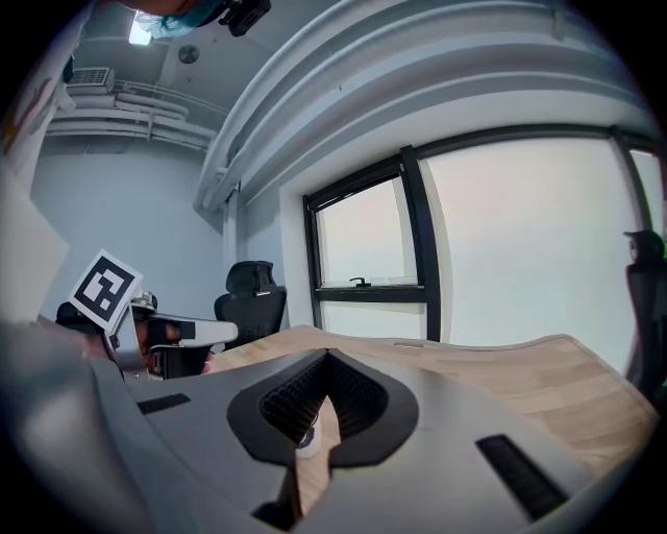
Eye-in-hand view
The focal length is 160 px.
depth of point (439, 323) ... 70.9 centimeters.
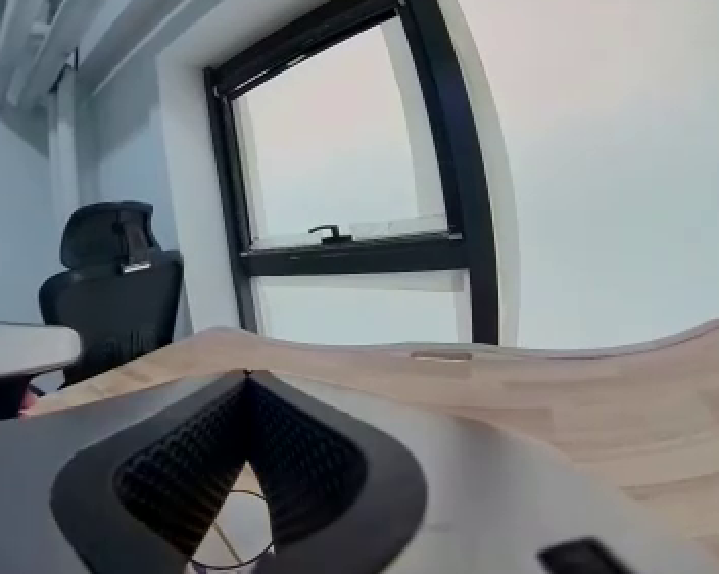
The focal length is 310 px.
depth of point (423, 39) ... 70.7 centimeters.
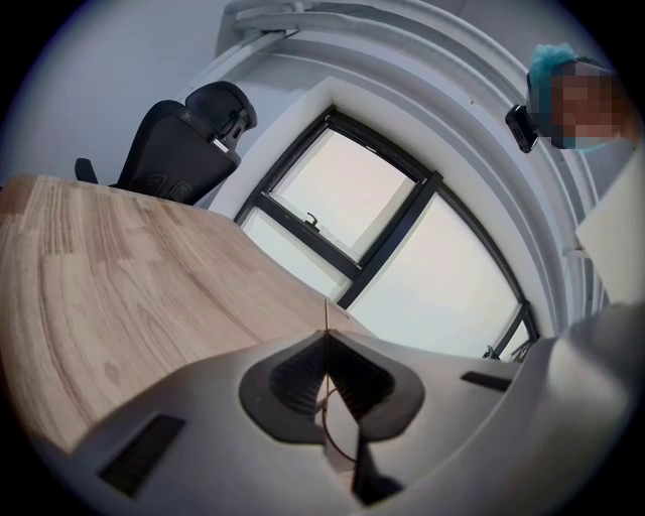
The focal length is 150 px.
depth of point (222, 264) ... 31.9 centimeters.
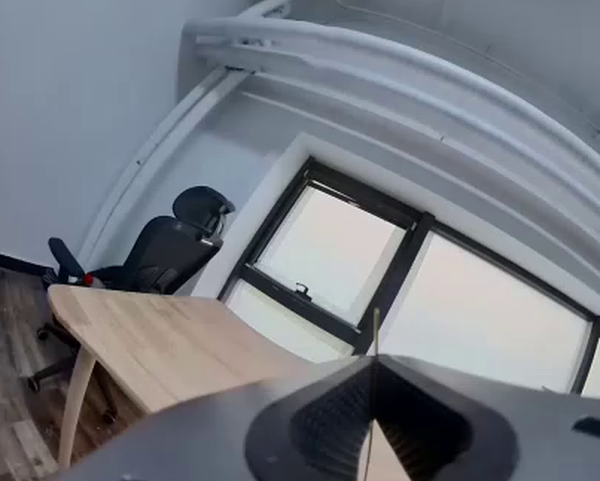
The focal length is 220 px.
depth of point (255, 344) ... 83.1 centimeters.
